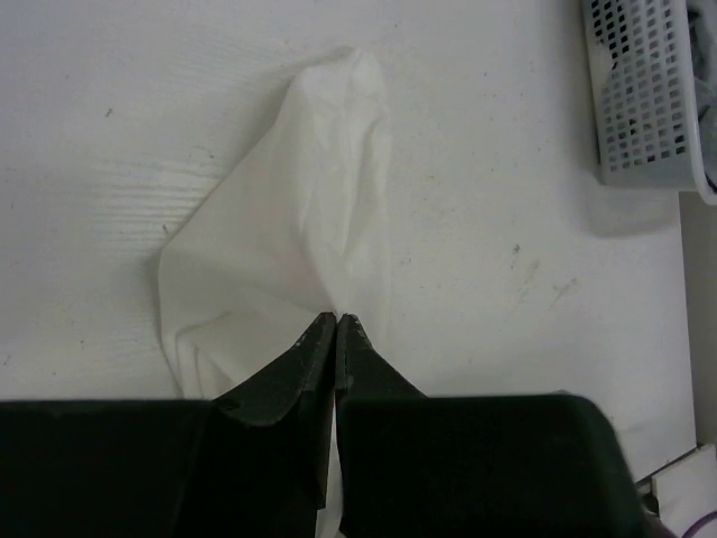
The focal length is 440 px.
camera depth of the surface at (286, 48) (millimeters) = 280
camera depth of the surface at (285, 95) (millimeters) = 278
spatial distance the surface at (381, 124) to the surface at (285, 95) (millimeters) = 75
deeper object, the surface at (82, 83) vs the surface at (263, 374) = surface at (82, 83)
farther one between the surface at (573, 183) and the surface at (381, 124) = surface at (573, 183)
